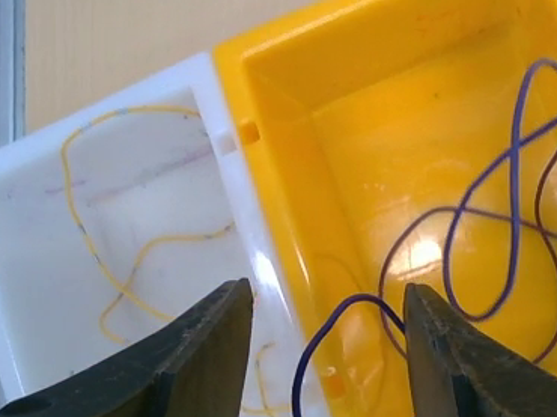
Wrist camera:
To line up with the yellow plastic bin at (369, 100), the gripper should sidestep right.
With respect to the white plastic bin at (155, 173), the yellow plastic bin at (369, 100) is positioned to the right in the frame.
In this shot, the vertical image direction of the white plastic bin at (155, 173) with respect to the yellow plastic bin at (369, 100) is down.
